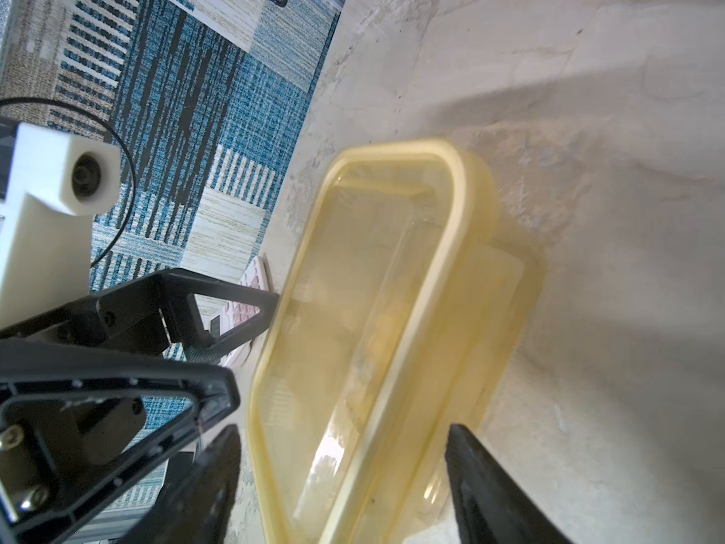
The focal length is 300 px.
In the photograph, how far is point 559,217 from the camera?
14.5 centimetres

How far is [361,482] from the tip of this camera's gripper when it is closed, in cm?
2.3

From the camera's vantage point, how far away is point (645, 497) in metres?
0.104

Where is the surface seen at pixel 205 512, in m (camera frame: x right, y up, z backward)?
(-0.037, -0.053, -0.071)

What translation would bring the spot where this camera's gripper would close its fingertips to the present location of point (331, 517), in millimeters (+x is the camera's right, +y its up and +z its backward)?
(-6, -34, -16)

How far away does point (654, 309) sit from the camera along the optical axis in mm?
113

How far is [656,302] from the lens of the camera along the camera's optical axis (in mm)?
113

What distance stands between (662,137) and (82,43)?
603 mm

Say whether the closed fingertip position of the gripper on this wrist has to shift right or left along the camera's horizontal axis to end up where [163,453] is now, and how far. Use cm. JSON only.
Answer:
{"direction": "left", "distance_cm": 7.0}

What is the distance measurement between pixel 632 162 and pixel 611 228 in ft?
0.083

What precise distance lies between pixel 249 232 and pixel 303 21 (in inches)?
13.76

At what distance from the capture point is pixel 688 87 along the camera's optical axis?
0.120 meters

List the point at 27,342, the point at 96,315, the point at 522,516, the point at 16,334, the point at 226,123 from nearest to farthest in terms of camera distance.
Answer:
1. the point at 522,516
2. the point at 27,342
3. the point at 16,334
4. the point at 96,315
5. the point at 226,123

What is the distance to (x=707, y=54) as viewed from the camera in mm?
118

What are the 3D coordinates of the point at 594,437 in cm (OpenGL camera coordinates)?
(8.4, -5.6, -11.7)

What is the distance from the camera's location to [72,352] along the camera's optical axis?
0.324ft

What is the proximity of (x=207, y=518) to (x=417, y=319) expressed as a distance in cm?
7.3

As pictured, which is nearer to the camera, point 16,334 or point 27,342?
point 27,342

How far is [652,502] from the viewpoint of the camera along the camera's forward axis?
0.103m

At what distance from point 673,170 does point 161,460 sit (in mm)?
214

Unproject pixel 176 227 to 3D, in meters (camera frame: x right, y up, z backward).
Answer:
(-0.321, 0.072, -0.506)

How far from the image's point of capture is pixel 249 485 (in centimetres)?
32.6

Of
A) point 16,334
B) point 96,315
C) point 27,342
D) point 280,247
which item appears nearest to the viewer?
point 27,342

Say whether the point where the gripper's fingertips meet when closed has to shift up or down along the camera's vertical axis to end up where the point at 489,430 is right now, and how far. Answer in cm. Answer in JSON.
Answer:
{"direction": "down", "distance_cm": 1.9}

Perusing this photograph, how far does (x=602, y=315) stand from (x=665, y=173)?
0.053 m

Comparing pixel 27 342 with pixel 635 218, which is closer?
pixel 27 342

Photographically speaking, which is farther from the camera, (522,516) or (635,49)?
(635,49)
